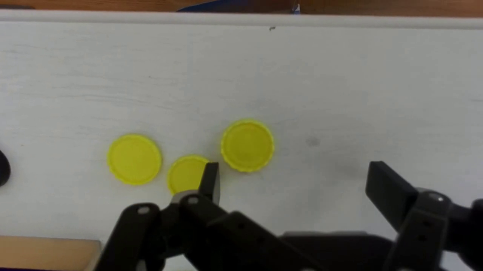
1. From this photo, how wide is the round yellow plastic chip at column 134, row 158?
3.2 cm
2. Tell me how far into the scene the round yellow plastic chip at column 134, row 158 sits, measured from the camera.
16.7 cm
